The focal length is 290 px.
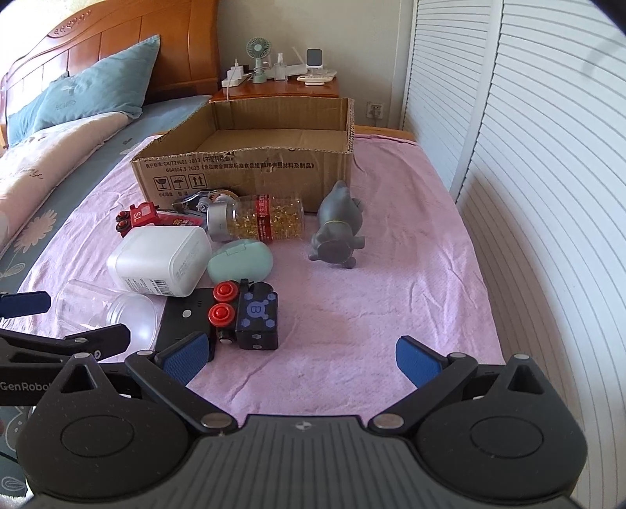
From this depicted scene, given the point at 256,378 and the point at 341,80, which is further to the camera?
the point at 341,80

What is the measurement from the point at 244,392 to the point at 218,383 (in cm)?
2.1

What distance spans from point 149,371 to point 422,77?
4.096 feet

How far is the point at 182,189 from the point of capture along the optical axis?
0.998 feet

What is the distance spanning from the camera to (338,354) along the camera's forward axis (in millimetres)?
209

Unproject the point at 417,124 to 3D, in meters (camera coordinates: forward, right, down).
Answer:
(1.028, 0.465, -0.592)

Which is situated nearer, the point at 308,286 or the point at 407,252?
the point at 308,286

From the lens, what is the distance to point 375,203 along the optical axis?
335 mm

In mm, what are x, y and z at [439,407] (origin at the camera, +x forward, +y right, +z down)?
(62, 34, 35)

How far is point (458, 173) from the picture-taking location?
64.1cm

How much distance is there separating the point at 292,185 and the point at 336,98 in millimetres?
250

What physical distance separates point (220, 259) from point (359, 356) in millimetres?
141

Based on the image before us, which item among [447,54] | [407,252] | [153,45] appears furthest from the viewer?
[153,45]

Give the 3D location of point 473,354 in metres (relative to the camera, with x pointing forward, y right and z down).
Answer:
(0.198, 0.136, 0.069)

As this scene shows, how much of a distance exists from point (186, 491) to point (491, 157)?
26.14 inches

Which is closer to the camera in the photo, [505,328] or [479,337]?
[479,337]

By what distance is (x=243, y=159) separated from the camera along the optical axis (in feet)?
0.884

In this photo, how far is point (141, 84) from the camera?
845 mm

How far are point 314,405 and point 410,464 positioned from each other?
15.1 cm

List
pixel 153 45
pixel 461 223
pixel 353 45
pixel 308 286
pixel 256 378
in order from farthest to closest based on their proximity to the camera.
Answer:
pixel 353 45, pixel 153 45, pixel 461 223, pixel 308 286, pixel 256 378

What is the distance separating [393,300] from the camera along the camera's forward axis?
0.242m

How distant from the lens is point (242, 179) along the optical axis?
288mm

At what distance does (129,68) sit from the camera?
79.1cm
